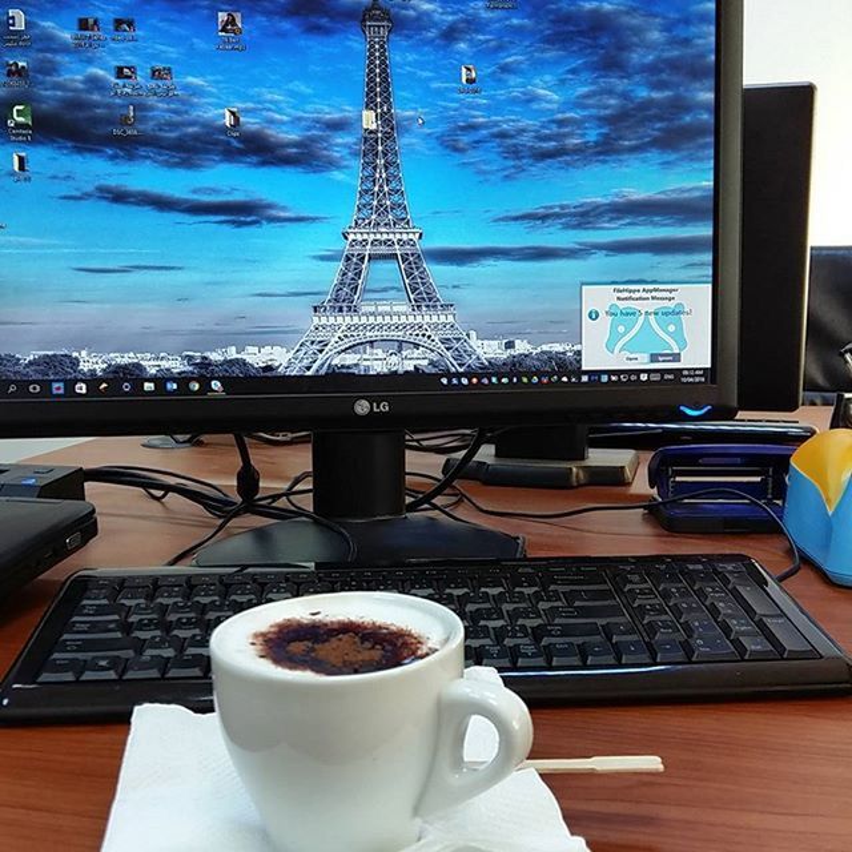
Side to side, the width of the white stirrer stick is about 0.6cm.
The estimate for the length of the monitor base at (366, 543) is 22.1cm.
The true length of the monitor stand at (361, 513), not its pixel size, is 22.8cm.
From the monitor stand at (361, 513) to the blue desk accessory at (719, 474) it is 27.5cm.
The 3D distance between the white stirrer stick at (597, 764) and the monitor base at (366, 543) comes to 34.0cm.
